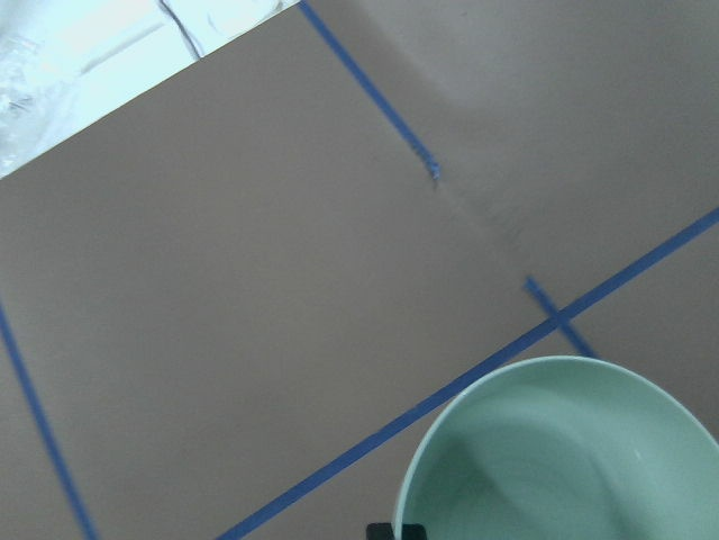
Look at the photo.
The spot at pixel (149, 479) appears at a camera distance of 43.3 cm.
Between the spot at pixel (139, 480) and the spot at pixel (47, 171), the one closer to the camera is the spot at pixel (139, 480).
Along the camera's viewing axis, the spot at pixel (630, 168) is 42.5 cm out.
In the real scene, the spot at pixel (139, 480) and the spot at pixel (47, 171) are separated by 32.3 cm, point to point.
